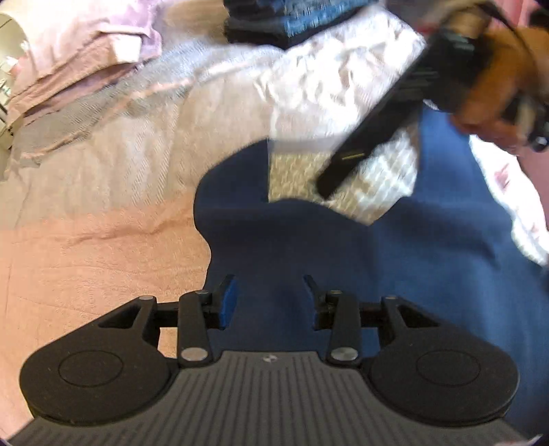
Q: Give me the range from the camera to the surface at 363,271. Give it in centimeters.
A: 19.7 cm
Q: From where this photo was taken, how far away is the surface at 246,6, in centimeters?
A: 33.1 cm
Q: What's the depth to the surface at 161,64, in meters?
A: 0.437 m
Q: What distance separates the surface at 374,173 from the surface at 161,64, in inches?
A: 19.3 in
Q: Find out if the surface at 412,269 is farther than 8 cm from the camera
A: yes
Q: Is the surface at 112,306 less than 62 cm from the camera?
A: yes
